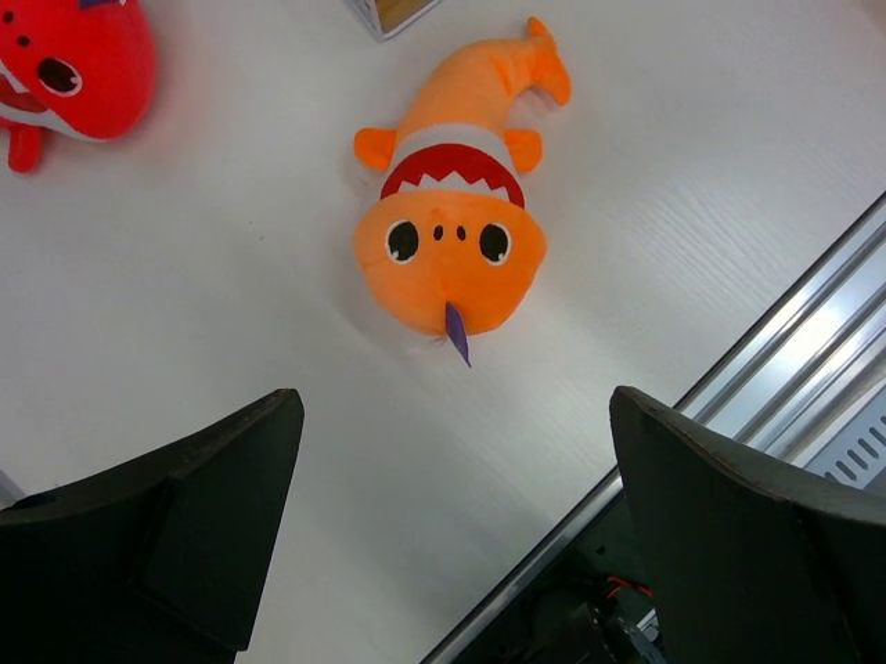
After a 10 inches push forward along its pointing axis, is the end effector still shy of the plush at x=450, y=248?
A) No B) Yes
A
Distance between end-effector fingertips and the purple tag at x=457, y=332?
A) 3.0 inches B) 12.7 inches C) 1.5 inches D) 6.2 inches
D
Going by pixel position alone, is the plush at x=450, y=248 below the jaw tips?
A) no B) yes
A
